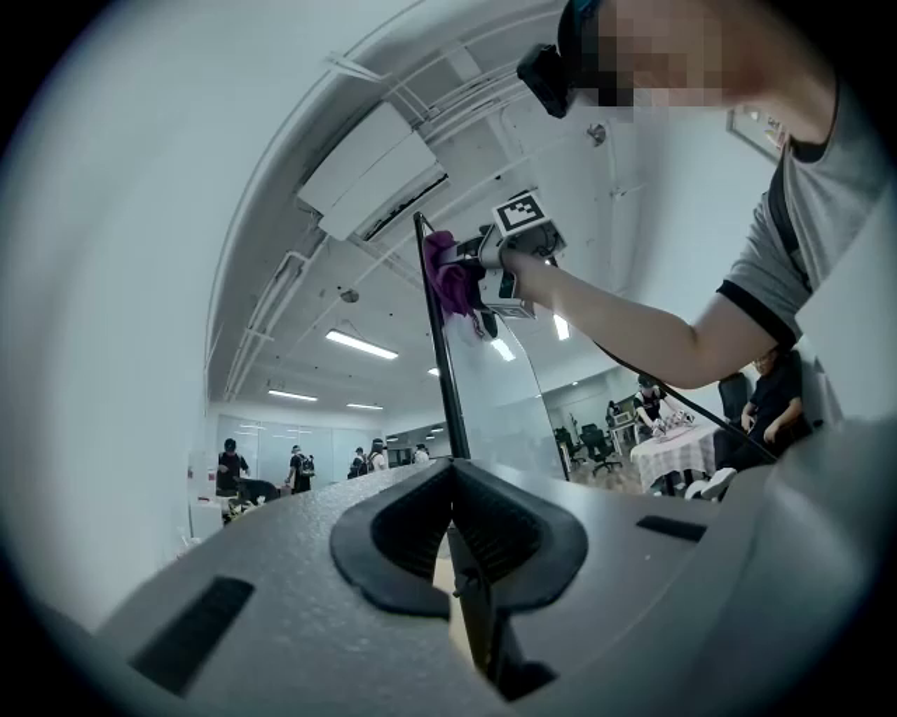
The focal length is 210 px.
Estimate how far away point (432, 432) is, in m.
5.553
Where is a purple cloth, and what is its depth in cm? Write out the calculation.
Position in the image: (450, 282)
Edges: (430, 284), (463, 269)
Size in the image = sqrt((463 - 430)^2 + (284 - 269)^2) = 36 px
Actual size: about 5.6 cm
Distance from the camera = focal length * actual size / size in the image = 210 * 5.6 / 36 = 32.7 cm
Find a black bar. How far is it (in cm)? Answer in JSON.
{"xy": [437, 326], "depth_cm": 28.9}
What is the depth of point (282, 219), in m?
1.499
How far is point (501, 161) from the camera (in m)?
1.528
